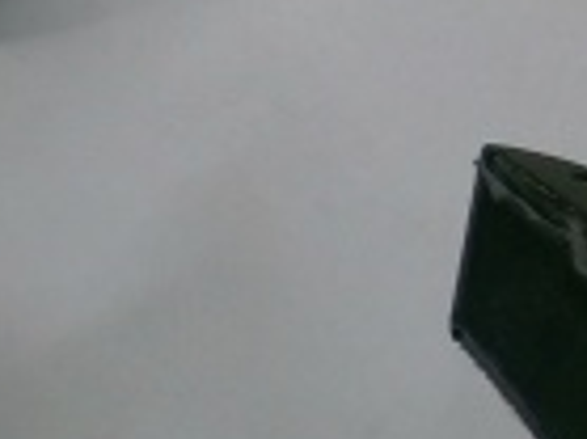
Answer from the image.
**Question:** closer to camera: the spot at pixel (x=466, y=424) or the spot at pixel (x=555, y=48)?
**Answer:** the spot at pixel (x=466, y=424)

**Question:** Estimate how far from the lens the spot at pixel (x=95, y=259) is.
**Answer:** 143mm

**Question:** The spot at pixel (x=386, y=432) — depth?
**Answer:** 147mm

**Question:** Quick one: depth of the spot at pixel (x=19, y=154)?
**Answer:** 148mm

